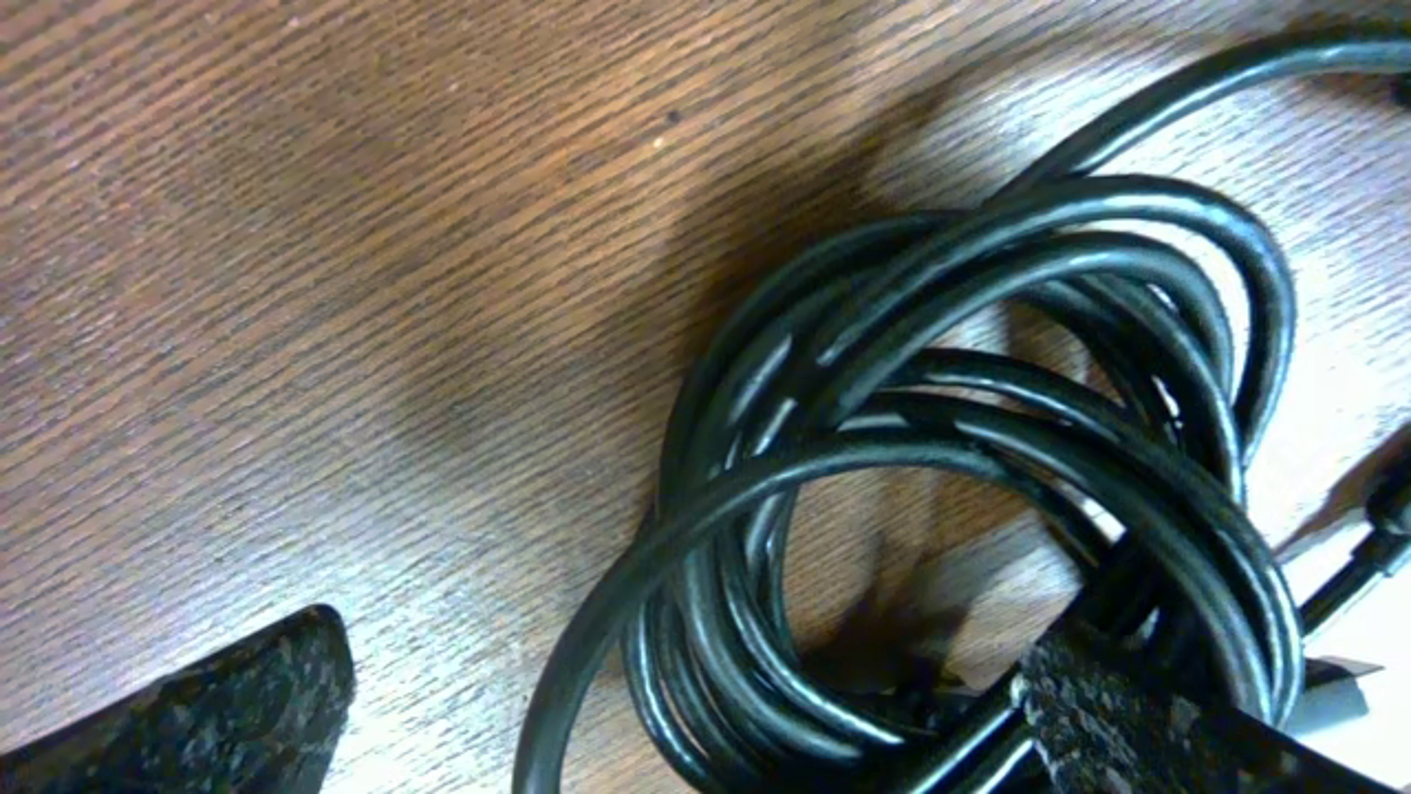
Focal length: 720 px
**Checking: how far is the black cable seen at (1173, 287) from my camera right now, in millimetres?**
Around 100 millimetres

